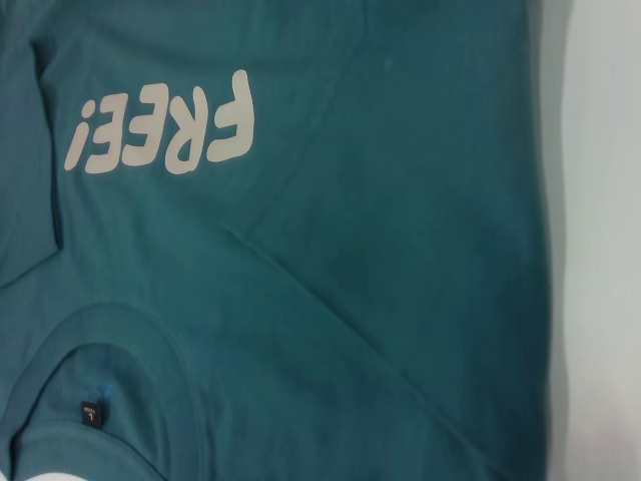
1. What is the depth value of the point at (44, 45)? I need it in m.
0.473m
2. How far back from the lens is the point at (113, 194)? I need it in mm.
387mm
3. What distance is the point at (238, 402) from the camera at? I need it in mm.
290mm
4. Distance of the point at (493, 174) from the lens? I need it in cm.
23.7cm
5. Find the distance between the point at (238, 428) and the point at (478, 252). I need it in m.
0.140m
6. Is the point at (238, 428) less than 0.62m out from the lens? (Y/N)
Y
